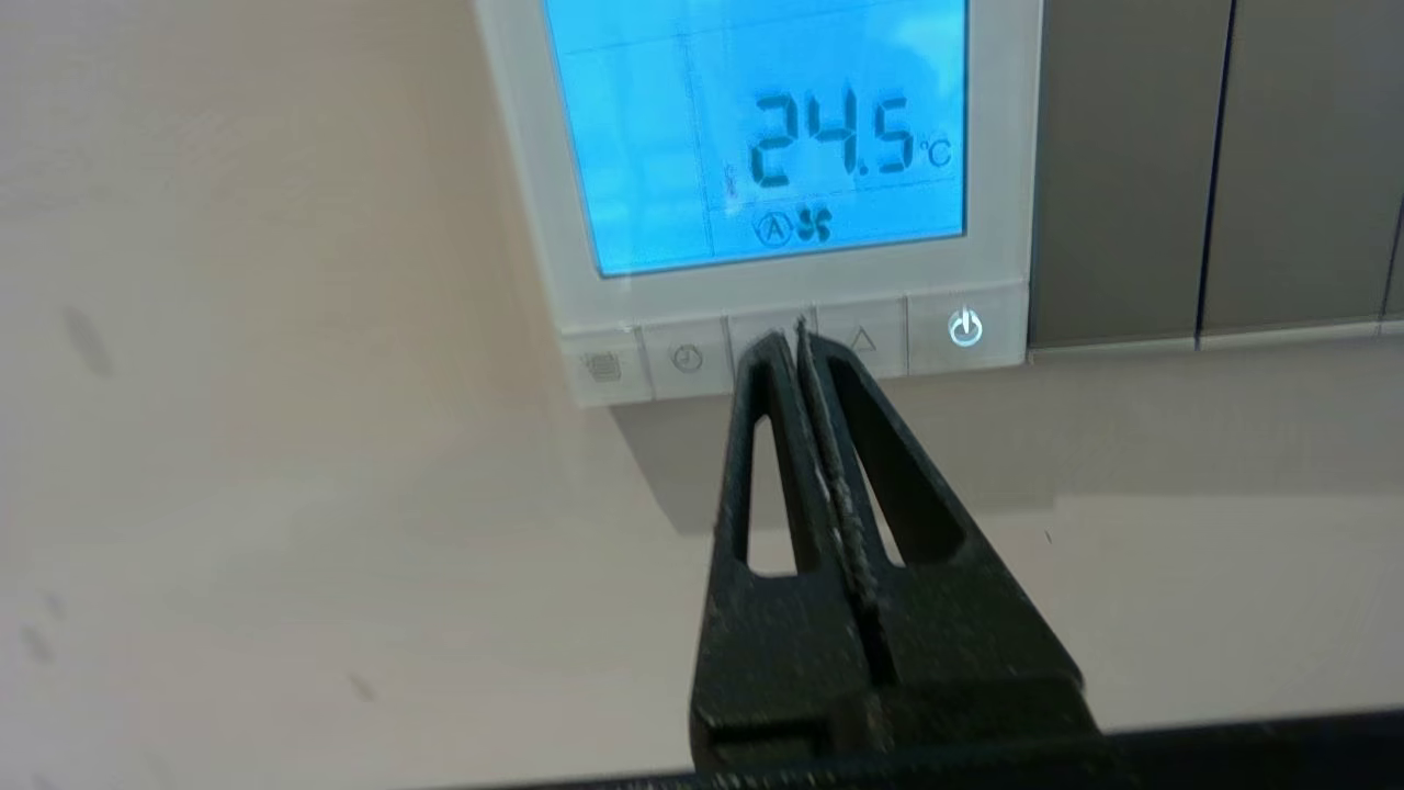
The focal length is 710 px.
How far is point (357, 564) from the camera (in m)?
0.177
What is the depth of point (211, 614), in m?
0.189
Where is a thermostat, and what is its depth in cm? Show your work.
Pixel: (772, 146)
Edge pixels: (525, 202), (1032, 202)
Size in pixels = 1032 - 525 = 507 px
Real size ≈ 8.3 cm
Distance = focal length * real size / size in pixels = 710 * 8.3 / 507 = 11.6 cm
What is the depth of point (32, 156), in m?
0.136
